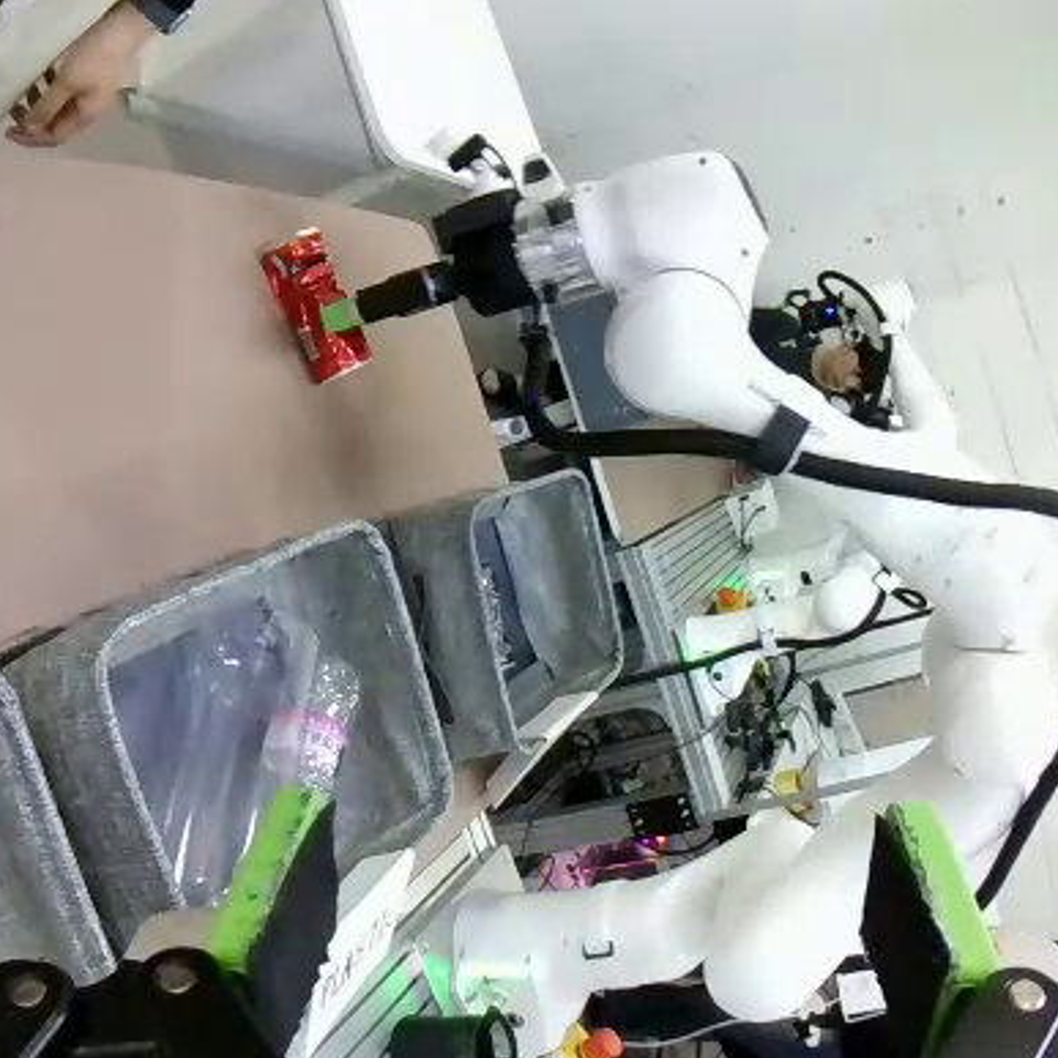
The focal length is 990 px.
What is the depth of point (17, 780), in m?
0.38
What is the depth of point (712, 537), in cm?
250.3
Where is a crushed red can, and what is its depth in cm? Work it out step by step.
Location: (299, 266)
Edges: (286, 318), (346, 292)
Size in the image = √((346 − 286)² + (318 − 292)²) = 65 px
Actual size ≈ 5.6 cm
Distance = focal length × actual size / size in the image = 990 × 5.6 / 65 = 85.3 cm
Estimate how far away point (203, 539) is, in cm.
66.1
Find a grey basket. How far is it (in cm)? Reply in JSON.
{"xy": [542, 520], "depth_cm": 105.4}
